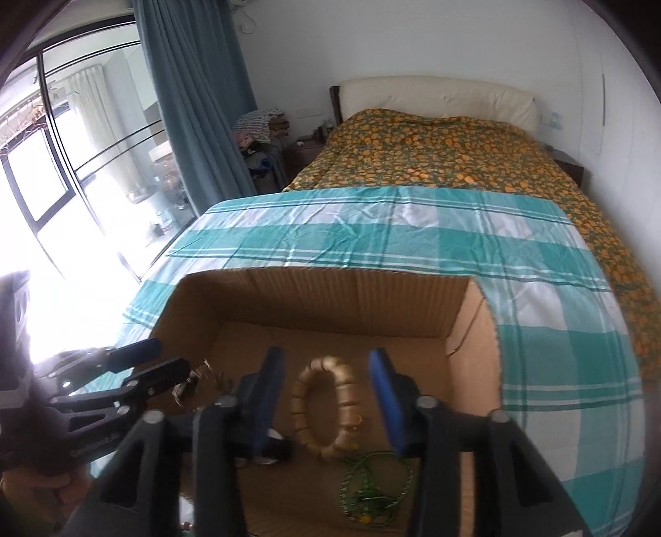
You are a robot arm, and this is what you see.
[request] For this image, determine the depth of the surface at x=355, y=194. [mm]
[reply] Depth: 495 mm.
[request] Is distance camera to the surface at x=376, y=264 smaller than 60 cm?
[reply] yep
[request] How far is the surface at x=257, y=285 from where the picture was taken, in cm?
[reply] 24.1 cm, roughly.
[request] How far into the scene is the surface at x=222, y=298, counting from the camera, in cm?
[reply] Estimated at 27.2 cm.
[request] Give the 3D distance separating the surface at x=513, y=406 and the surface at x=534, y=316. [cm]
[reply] About 11.8 cm.
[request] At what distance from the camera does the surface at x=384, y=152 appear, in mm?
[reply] I'd say 1455 mm.
